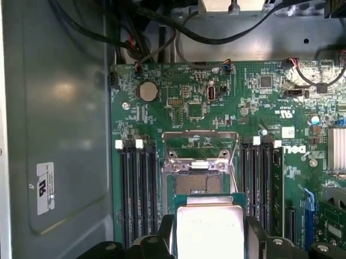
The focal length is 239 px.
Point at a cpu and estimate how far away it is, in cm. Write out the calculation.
Location: (210, 238)
Edge pixels: (176, 236), (243, 234)
Span in the image = sqrt((243 - 176)^2 + (236 - 234)^2) = 67 px
Real span: about 3.8 cm
Depth = focal length * real span / span in the image = 239 * 3.8 / 67 = 13.6 cm
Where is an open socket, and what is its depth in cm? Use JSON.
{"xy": [197, 181], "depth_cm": 24.9}
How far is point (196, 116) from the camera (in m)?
0.250
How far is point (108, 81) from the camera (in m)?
0.245
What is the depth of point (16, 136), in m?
0.121
